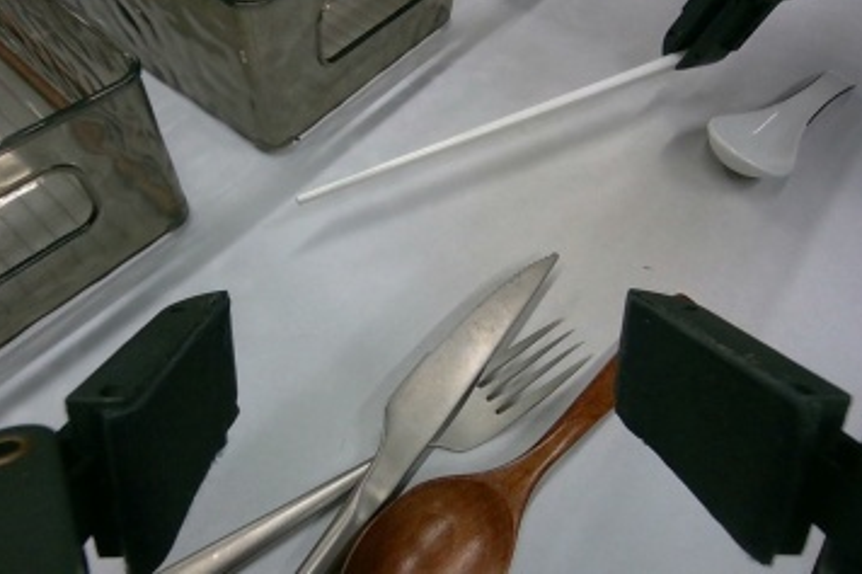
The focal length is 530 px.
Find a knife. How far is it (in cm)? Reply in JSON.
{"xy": [424, 400], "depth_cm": 18.8}
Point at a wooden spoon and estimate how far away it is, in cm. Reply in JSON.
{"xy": [444, 531], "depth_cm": 16.3}
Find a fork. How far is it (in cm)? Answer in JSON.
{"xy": [500, 400], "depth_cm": 19.7}
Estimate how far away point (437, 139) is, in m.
0.261
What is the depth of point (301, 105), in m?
0.240
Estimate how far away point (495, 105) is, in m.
0.276
